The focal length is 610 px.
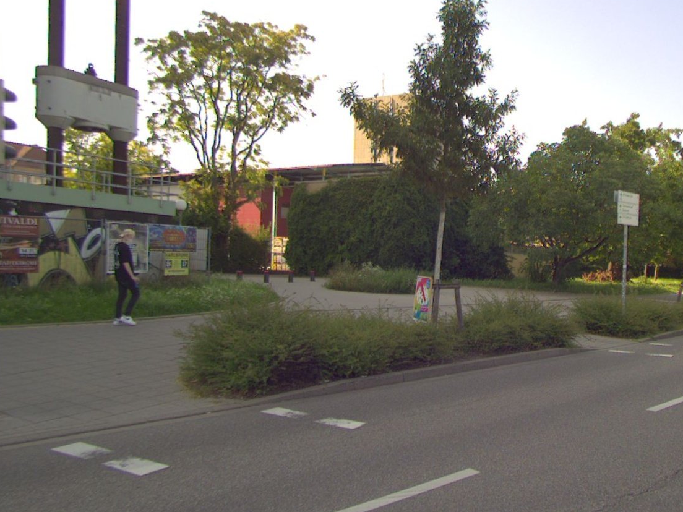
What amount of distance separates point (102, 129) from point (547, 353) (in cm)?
1904

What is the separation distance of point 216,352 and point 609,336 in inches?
374

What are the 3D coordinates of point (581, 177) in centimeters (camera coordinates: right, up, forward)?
(1087, 346, 2682)

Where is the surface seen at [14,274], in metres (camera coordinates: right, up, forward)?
(-7.38, -0.42, 15.19)

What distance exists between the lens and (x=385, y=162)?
10.4 m

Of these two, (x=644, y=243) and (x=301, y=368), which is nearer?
(x=301, y=368)

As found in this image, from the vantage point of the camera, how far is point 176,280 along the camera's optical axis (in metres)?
17.4

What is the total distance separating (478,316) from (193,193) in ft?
111

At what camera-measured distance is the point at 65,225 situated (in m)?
16.1

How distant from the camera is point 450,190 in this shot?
1011cm

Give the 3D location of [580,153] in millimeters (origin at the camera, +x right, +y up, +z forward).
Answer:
(11230, 4637, 27765)

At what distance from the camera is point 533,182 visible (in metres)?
28.4

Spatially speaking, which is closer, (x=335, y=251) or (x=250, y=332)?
(x=250, y=332)

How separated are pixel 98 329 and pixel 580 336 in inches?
375

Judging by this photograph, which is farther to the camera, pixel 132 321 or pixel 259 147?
pixel 259 147

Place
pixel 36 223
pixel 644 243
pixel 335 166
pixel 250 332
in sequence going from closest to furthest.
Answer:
1. pixel 250 332
2. pixel 36 223
3. pixel 644 243
4. pixel 335 166

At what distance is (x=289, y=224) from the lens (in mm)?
38514

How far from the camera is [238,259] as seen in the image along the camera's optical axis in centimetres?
4411

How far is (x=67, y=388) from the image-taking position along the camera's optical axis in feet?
23.9

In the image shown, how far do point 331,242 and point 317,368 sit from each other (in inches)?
1152

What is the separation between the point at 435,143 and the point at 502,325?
10.4 feet

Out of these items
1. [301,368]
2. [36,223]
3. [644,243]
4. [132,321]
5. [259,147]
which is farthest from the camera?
[259,147]

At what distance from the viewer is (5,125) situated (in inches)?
257
